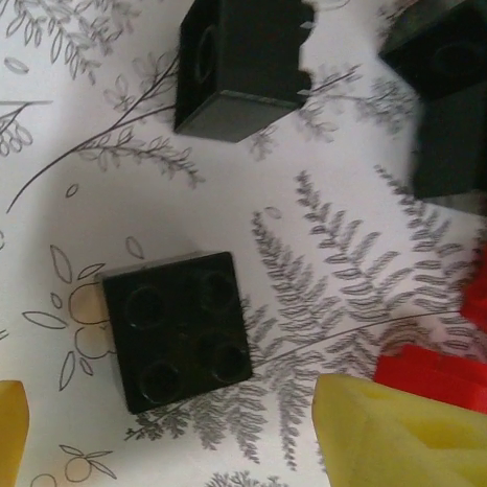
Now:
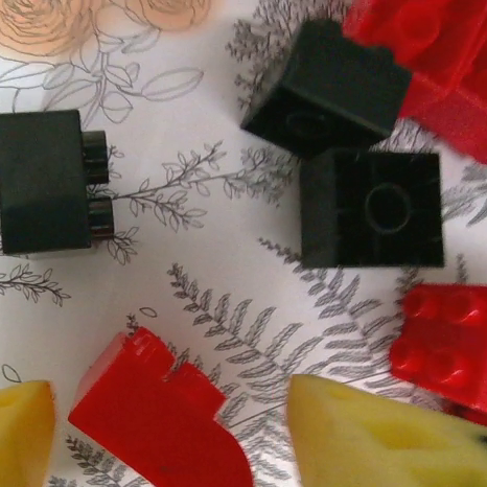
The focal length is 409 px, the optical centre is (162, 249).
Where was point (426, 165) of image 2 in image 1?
out of view
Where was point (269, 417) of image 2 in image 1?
[359, 334]
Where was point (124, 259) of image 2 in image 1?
[259, 156]
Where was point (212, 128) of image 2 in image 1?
[353, 49]
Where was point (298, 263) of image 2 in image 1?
[405, 196]
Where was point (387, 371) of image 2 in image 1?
[458, 311]
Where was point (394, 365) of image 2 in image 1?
[472, 302]
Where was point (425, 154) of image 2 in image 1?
out of view
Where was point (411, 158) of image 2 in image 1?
out of view
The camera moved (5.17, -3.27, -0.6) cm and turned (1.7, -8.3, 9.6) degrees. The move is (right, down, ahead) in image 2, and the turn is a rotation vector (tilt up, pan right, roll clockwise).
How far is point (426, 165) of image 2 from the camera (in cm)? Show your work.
In image 1: out of view, so can't triangulate
Depth by eye ≈ 10.8 cm
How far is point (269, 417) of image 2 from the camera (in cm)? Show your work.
In image 1: (359, 334)
Lens distortion: small
Without the rotation = (359, 334) rotated by (-1.7, 8.3, -9.6) degrees = (453, 312)
Disparity in x = 453 - 269 = 184 px
Pixels from centre = 453 - 162 = 291 px
Depth = (focal length × move right - pixels from centre × move ahead) / disparity = (409 × 5.17 - 291 × (-0.6)) / 184 = (2114.53 - (-174.6)) / 184 = 2289.13 / 184 = 12.4 cm
